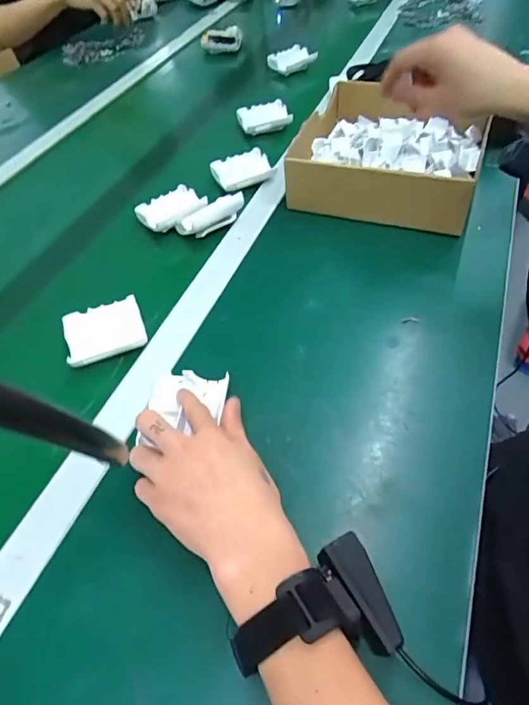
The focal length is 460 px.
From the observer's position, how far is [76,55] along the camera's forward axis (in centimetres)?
101.4

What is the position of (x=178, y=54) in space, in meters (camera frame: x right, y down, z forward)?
(-0.186, -0.643, 0.999)

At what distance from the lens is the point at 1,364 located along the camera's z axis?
513mm

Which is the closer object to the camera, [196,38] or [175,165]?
[175,165]

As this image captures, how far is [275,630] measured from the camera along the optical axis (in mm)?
260

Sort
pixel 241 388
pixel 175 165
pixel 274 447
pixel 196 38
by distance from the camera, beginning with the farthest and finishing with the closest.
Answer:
1. pixel 196 38
2. pixel 175 165
3. pixel 241 388
4. pixel 274 447

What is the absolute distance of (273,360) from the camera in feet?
1.537

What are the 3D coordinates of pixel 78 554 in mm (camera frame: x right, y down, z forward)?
(-141, 153, 352)

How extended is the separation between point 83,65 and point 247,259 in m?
0.752

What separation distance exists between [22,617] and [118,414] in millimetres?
170

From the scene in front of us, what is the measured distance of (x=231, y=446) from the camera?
347 millimetres

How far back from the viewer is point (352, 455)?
1.320 ft

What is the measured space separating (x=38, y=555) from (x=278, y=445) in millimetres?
206

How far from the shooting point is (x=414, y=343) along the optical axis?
18.37 inches

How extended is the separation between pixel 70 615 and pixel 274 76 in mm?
941

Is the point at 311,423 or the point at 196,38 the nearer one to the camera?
the point at 311,423

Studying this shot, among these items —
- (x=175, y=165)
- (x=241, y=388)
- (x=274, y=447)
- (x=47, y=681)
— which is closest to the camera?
(x=47, y=681)

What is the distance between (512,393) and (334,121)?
47.0 centimetres

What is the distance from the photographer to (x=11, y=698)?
0.302 m

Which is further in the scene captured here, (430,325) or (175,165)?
(175,165)

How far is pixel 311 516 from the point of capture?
36.9cm

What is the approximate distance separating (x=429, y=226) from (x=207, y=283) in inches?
10.96

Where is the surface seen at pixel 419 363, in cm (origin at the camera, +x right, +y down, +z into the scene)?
(15.1, 1.1, 45.1)
